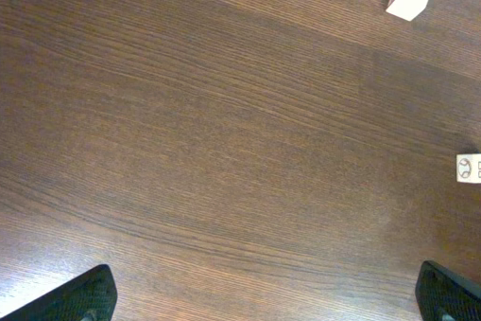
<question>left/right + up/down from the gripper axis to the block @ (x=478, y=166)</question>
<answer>It's 219 millimetres right and 62 millimetres down in the gripper's frame.</answer>
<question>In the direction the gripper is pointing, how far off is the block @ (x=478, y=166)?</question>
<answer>Still 216 millimetres.</answer>
